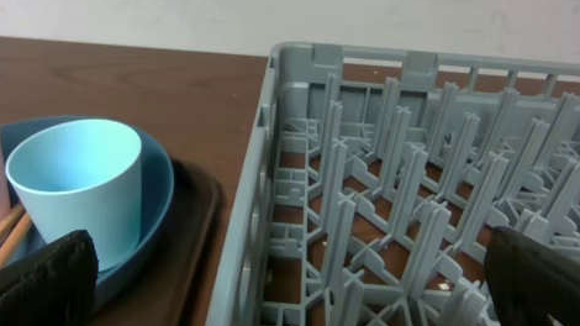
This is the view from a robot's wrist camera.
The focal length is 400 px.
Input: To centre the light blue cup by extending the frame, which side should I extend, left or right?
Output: Left
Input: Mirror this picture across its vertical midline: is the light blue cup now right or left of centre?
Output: Right
